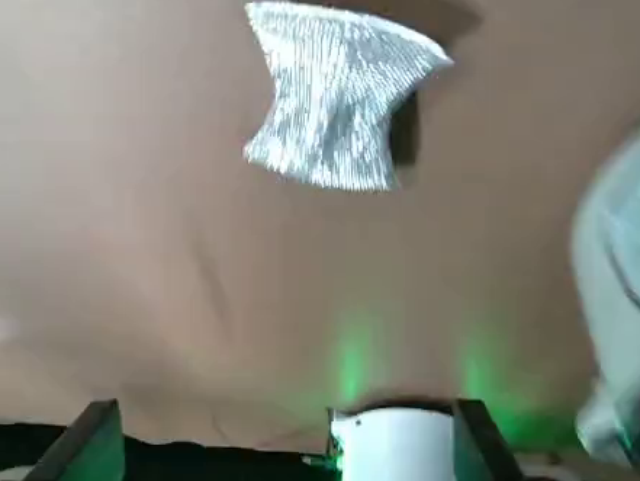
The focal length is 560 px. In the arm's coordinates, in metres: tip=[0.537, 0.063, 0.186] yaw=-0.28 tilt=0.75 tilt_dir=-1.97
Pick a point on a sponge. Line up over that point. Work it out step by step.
Sponge: pixel (337, 99)
Spot straight below the gripper: (343, 66)
Offset right in the picture ~ -0.003 m
Offset up in the picture ~ -0.020 m
Picture right, in the arm's axes = (cos(yaw), sin(yaw)) = (cos(-0.28), sin(-0.28)) = (0.961, -0.276)
Picture up, in the arm's axes = (-sin(yaw), cos(yaw)) = (0.276, 0.961)
Move = offset right * picture right + offset up * picture up = -0.003 * (0.961, -0.276) + (-0.020) * (0.276, 0.961) = (-0.008, -0.018) m
Target = tip + move = (0.537, 0.063) + (-0.008, -0.018) = (0.529, 0.045) m
Length of the move = sqrt((-0.008)**2 + (-0.018)**2) = 0.01970 m
Lined up before the move (within 0.02 m)? 0.01970 < 0.02, so yes
